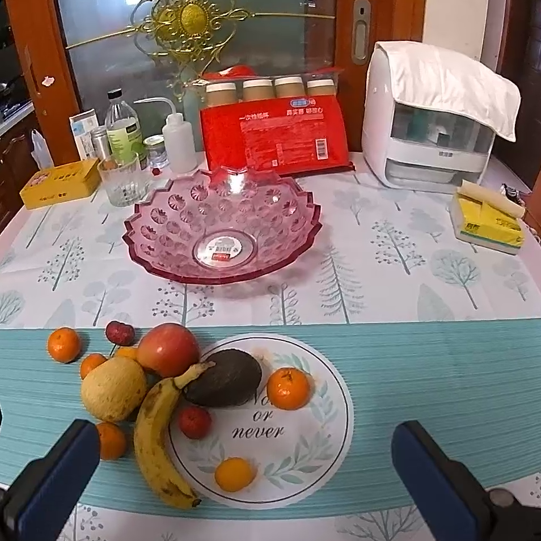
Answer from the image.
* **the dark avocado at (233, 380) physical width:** 2 in
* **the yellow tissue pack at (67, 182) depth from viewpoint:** 25 in
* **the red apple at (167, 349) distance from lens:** 14 in
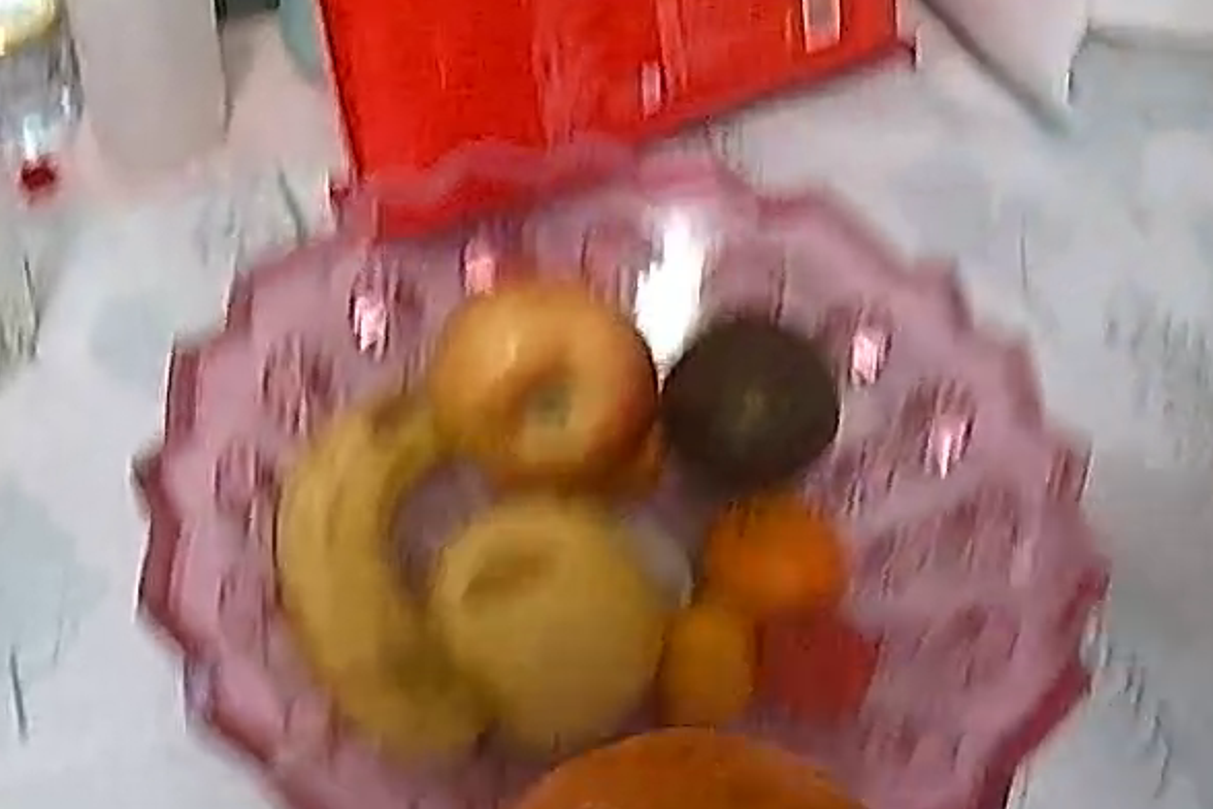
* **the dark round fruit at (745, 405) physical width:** 2 in
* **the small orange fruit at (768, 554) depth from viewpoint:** 15 in
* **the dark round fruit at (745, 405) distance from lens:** 14 in
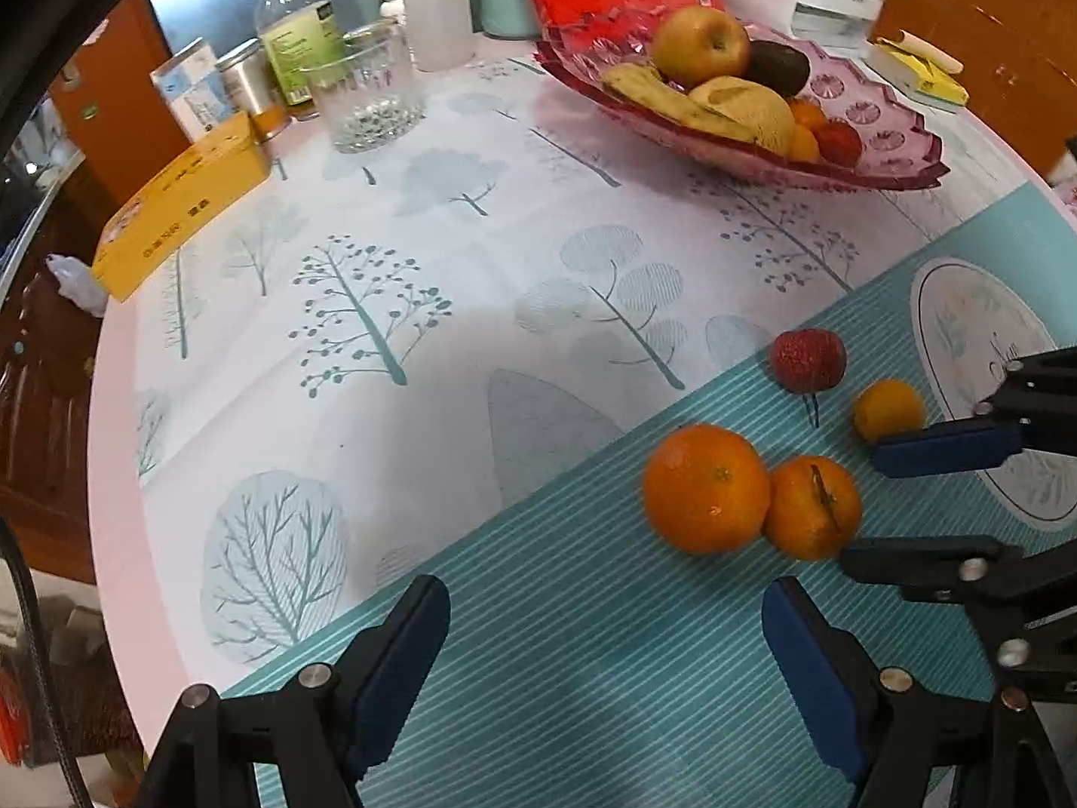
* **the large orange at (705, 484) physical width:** 2 in
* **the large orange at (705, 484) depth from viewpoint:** 6 in
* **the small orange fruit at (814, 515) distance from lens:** 6 in
